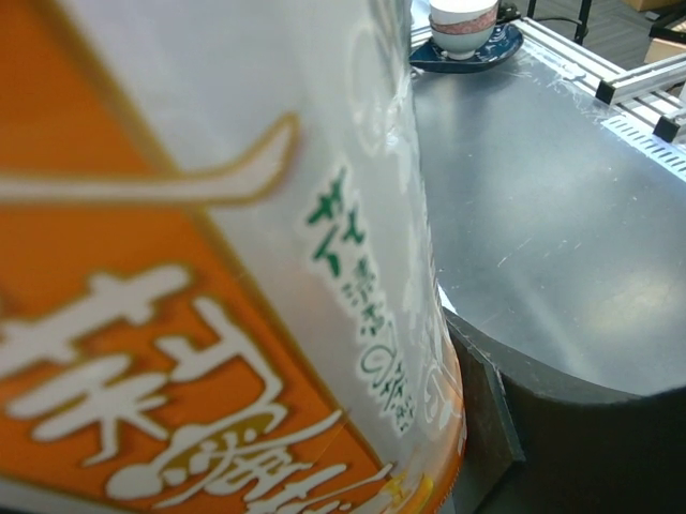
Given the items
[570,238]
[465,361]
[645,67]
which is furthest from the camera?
[645,67]

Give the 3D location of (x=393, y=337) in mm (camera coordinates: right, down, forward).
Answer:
(8, 13, 70)

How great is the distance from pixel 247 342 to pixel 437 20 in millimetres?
803

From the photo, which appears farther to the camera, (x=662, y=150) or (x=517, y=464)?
(x=662, y=150)

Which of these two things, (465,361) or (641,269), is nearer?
(465,361)

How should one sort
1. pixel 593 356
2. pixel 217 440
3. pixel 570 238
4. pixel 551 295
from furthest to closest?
pixel 570 238 > pixel 551 295 > pixel 593 356 > pixel 217 440

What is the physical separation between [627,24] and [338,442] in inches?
123.51

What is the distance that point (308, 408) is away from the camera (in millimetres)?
63

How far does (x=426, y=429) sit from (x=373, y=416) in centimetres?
1.7

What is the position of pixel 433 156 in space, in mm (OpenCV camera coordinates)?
(131, -151, 617)

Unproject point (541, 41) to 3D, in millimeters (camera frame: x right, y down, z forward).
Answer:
(380, -419, 799)

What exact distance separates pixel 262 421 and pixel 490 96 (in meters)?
0.748

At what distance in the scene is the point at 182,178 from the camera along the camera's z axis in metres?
0.047

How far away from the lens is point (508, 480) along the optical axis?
0.248ft

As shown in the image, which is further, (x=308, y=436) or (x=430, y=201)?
(x=430, y=201)

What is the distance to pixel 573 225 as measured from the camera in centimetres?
49.7

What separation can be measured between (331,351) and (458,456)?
0.163ft

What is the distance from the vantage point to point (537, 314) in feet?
1.407

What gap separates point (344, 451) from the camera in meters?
0.070

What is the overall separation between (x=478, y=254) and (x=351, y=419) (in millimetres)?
451

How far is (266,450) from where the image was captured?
63 mm

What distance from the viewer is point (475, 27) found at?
707 millimetres

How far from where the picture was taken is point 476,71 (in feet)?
2.468
